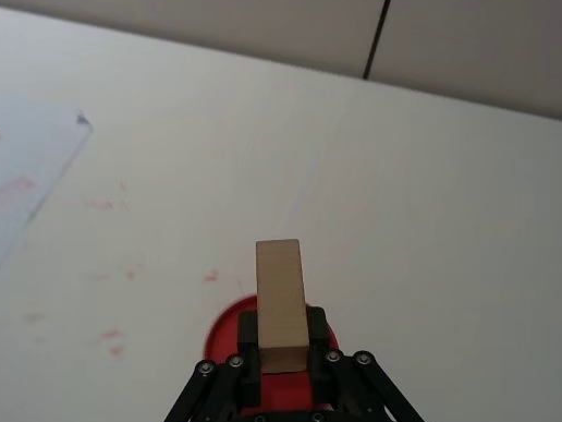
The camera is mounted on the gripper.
### Find the depth of the surface at [281, 23]. Measure in millimetres.
348 millimetres

### Which of these is closer to the viewer: the surface at [268, 170] or the small tan wooden block stamp at [282, 293]?
the small tan wooden block stamp at [282, 293]

### Note to self: check how much farther the surface at [376, 27] is from the camera than the surface at [540, 286]. Measure in millimetres.
81 millimetres

### Need depth of the surface at [212, 211] from the camera. Measure in millimetres.
267 millimetres

### Please estimate how far the small tan wooden block stamp at [282, 293] lies from the surface at [281, 23]. Measure in millimetres.
260 millimetres

### What's the range from the camera to the surface at [315, 16]? Measure in millimetres.
338 millimetres

### How much distance separates the camera from the surface at [475, 61]? Measure in millimetres.
340 millimetres

